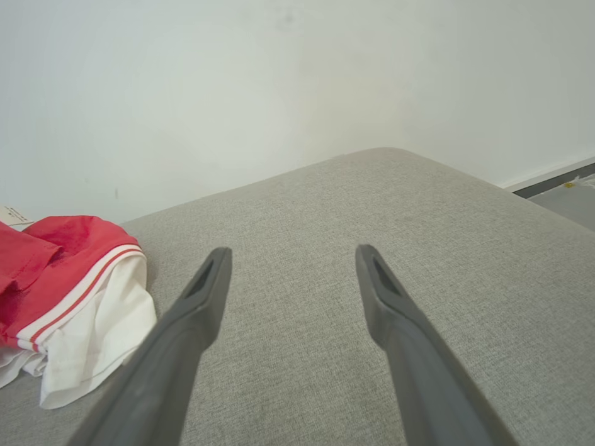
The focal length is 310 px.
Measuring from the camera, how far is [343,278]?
24.2 centimetres

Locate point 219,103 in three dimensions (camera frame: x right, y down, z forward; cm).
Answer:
(-13.7, -21.1, 57.0)

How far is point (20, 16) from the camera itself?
45.6 centimetres

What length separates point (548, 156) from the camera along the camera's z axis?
0.80 m

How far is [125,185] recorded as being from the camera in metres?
0.59

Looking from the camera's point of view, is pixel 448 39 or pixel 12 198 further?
pixel 448 39

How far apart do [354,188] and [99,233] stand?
27.0cm

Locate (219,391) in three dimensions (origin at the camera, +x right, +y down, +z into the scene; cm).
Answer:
(-4.7, 10.2, 18.0)

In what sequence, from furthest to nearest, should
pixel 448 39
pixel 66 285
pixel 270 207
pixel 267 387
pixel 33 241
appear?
pixel 448 39, pixel 270 207, pixel 33 241, pixel 66 285, pixel 267 387

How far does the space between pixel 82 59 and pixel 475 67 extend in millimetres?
722

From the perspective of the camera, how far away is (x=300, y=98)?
0.60 meters

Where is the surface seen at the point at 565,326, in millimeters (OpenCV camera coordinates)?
(166, 64, 179)

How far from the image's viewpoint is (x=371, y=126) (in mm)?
654

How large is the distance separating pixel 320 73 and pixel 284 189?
29.3 cm

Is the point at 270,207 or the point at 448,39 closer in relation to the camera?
the point at 270,207

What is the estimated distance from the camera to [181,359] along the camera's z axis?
70mm

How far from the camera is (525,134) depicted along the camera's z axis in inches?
29.76

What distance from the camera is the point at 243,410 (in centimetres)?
16.9

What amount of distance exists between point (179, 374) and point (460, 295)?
203 mm

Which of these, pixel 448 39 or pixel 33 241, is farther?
pixel 448 39

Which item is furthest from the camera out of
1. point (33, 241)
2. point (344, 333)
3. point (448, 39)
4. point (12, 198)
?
point (448, 39)

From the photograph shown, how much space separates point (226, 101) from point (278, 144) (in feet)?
0.39

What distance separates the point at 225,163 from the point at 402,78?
38.6 cm
